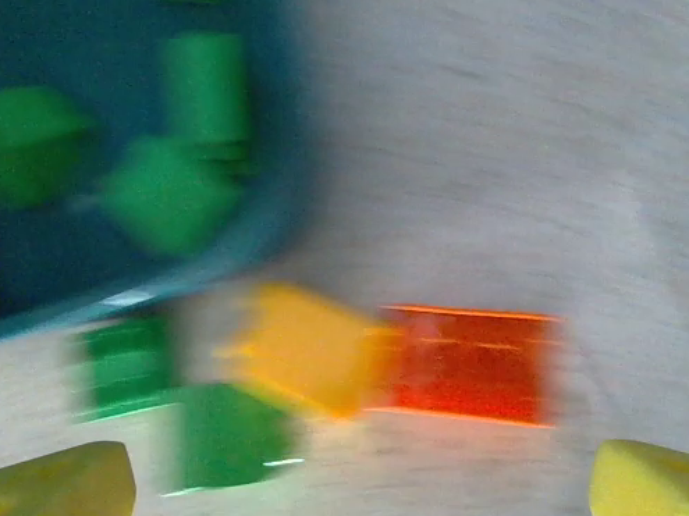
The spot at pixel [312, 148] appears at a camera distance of 8.1in.
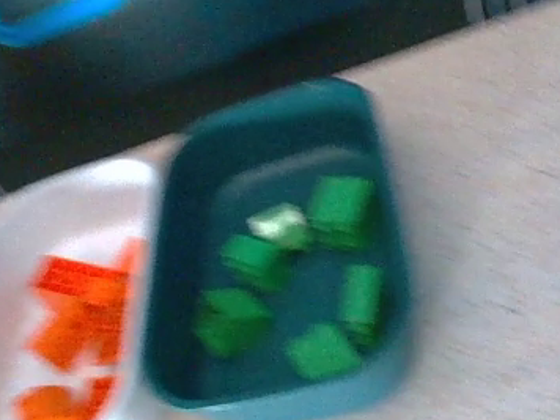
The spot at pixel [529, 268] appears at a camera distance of 14.7in.
